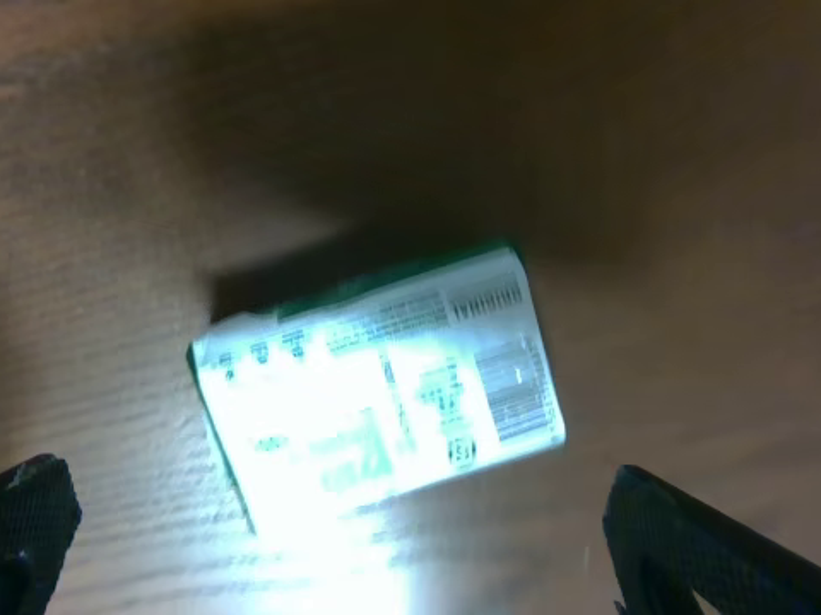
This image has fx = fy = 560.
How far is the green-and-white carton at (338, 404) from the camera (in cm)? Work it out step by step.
True span ≈ 8.4 cm
Edges: (219, 439), (543, 346)
Span in the image = √((543 - 219)² + (439 - 346)²) = 337 px
Depth = focal length × true span / span in the image = 560 × 8.4 / 337 = 14.0 cm
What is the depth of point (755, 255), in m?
0.17
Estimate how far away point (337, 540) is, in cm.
17.7
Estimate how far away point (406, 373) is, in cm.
13.9
